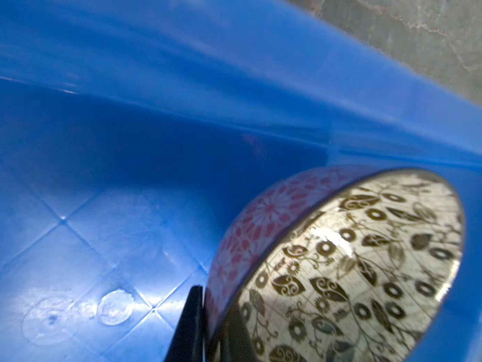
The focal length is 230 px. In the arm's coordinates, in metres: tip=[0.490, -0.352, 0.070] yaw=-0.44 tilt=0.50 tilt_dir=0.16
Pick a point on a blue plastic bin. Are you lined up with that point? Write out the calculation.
Blue plastic bin: pixel (94, 106)
Spot straight below the gripper: (174, 245)
Offset right in the image ≈ -0.036 m
Offset up in the image ≈ 0.074 m
Image right, in the arm's axes = (cos(yaw), sin(yaw)) = (cos(-0.44), sin(-0.44)) = (0.905, -0.426)
Image up, in the arm's axes = (-sin(yaw), cos(yaw)) = (0.426, 0.905)
Move = offset right * image right + offset up * image up = -0.036 * (0.905, -0.426) + 0.074 * (0.426, 0.905) = (-0.001, 0.082) m
New position = tip + move = (0.490, -0.352) + (-0.001, 0.082) = (0.489, -0.270) m
Distance to move = sqrt((-0.001)^2 + 0.082^2) = 0.082 m
Lined up (within 0.02 m)? 0.082 >= 0.02, so no
